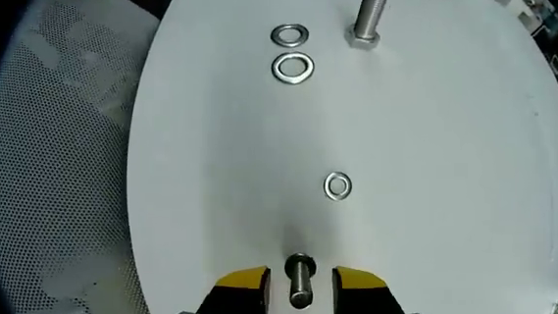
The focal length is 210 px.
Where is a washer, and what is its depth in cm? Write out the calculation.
Location: (337, 184)
Edges: (323, 186), (351, 186)
Span in pixels = 351 - 323 = 28 px
Physical span ≈ 2.0 cm
Distance = focal length * physical span / span in pixels = 210 * 2.0 / 28 = 15.0 cm
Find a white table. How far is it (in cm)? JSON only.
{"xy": [456, 138], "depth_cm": 14.9}
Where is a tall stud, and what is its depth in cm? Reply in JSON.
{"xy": [369, 15], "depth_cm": 12.6}
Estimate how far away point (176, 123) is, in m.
0.155
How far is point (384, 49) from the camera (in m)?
0.165
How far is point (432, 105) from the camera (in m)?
0.154
